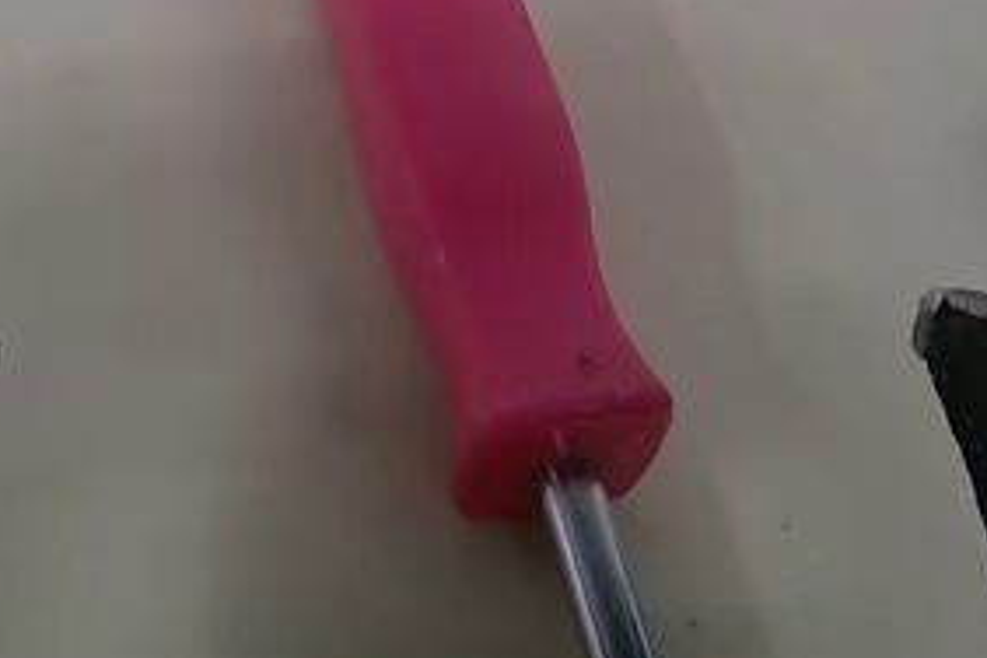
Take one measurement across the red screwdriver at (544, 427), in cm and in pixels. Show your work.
Real size ≈ 1.9 cm
Opposite edges: (457, 453), (665, 393)
Size in the image = sqrt((665 - 457)^2 + (453 - 393)^2) = 216 px
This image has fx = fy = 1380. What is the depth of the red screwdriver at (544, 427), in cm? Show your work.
Distance from the camera = focal length * real size / size in the image = 1380 * 1.9 / 216 = 12.1 cm
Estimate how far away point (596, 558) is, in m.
0.12
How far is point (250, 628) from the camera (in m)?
0.11
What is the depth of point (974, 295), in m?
0.10
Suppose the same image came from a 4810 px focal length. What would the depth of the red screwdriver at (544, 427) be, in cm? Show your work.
Distance from the camera = focal length * real size / size in the image = 4810 * 1.9 / 216 = 42.3 cm
